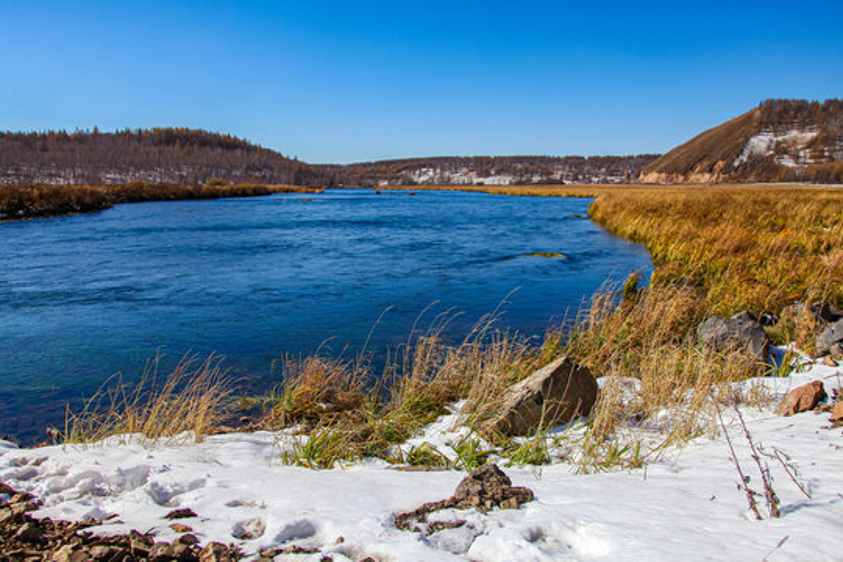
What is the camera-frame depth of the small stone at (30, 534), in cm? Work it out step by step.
Opposite edges: (15, 532), (43, 532)
True size across the view ≈ 14.6 cm
Apparent size = 43 - 15 = 28 px
Focal length ≈ 500 px
Distance from the camera = focal length × true size / apparent size = 500 × 14.6 / 28 = 260.7 cm
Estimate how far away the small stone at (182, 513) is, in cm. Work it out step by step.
Opposite edges: (163, 517), (196, 513)
True size across the view ≈ 19.9 cm
Apparent size = √((196 - 163)² + (517 - 513)²) = 33 px
Distance from the camera = focal length × true size / apparent size = 500 × 19.9 / 33 = 301.5 cm
